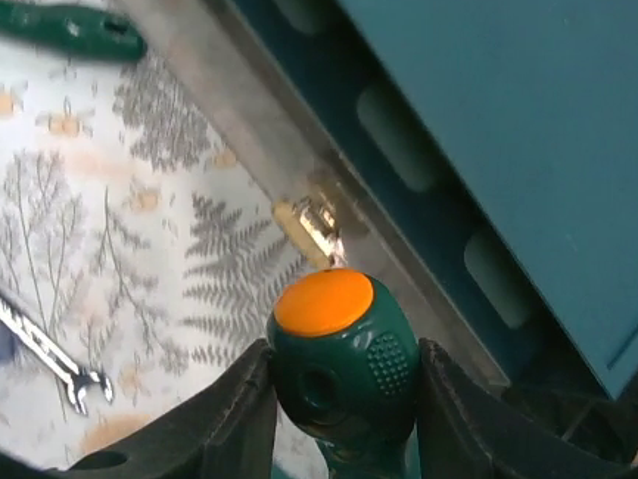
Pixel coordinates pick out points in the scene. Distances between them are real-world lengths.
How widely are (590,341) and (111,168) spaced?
290 millimetres

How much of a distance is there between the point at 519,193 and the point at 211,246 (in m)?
0.196

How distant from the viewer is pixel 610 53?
0.310 meters

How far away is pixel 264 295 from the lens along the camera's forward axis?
0.387 m

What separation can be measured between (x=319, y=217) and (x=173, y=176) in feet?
0.457

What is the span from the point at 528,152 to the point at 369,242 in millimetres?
126

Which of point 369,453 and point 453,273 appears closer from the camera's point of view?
point 369,453

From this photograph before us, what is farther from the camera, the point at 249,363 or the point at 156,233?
the point at 156,233

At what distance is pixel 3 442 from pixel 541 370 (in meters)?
0.312

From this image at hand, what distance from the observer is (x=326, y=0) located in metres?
0.331

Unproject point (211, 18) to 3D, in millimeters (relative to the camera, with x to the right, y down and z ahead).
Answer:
(-61, -126, 344)

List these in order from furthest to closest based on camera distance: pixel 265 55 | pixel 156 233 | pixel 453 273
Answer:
pixel 156 233
pixel 453 273
pixel 265 55

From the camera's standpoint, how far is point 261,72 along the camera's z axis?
1.112 ft

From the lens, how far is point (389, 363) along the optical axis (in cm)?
12.0

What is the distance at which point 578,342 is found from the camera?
274 millimetres

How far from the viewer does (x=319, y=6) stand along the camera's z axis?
329 millimetres

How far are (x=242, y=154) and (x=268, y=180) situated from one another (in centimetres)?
2.4

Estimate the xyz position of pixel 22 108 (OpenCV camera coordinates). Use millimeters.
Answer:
(-170, -75, 347)

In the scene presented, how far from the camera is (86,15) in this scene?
1.112 feet

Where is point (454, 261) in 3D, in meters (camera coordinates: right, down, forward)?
(0.082, 0.013, 0.345)

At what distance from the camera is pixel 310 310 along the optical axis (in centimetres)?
12.3

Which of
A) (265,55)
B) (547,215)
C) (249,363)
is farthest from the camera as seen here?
(265,55)

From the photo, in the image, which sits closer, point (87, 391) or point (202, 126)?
point (87, 391)
